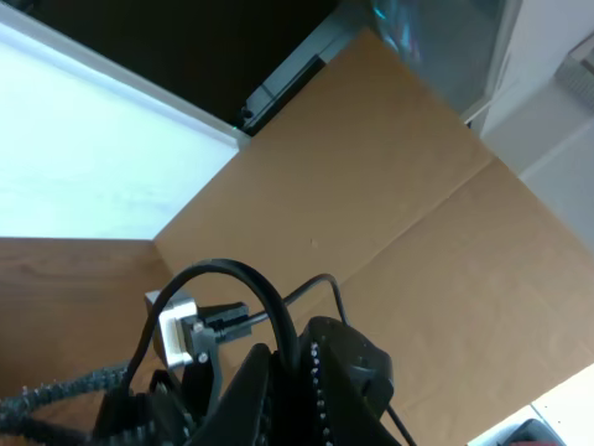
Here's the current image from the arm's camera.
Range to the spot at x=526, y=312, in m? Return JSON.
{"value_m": 0.788}
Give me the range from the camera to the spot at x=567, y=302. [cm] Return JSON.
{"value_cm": 76.3}
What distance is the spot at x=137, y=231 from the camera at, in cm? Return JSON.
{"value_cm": 101.5}
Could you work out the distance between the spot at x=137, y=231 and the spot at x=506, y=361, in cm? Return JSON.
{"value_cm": 88.7}
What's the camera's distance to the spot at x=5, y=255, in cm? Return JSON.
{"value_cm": 70.2}
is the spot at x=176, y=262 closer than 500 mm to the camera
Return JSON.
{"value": false}
